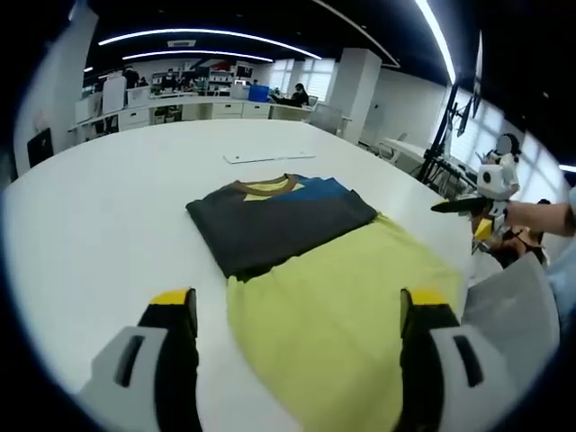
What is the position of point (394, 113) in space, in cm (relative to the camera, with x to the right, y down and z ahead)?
(247.3, -247.6, 385.7)

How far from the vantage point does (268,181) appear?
15.27 inches

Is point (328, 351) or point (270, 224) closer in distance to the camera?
point (328, 351)

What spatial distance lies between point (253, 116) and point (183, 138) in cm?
191.9

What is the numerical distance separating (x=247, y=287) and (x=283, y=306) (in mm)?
44

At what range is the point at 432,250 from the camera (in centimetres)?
31.3

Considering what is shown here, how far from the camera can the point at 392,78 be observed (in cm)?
355.8

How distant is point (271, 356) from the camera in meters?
0.135

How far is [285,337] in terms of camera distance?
15.4 cm

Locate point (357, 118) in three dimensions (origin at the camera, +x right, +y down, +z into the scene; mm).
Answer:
(1425, -2180, 3874)

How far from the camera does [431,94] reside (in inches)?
118.21

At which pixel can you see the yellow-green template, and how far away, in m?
(341, 306), 0.193 m

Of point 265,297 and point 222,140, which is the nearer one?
point 265,297

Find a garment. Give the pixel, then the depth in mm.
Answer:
[310, 261], 240 mm

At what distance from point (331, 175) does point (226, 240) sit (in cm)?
35.3

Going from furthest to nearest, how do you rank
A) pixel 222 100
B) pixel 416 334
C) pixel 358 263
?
pixel 222 100 > pixel 358 263 > pixel 416 334

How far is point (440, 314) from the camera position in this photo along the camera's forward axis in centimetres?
6.0

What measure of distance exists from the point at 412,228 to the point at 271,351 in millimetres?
376

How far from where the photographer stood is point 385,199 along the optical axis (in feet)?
1.485

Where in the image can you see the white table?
(99, 207)
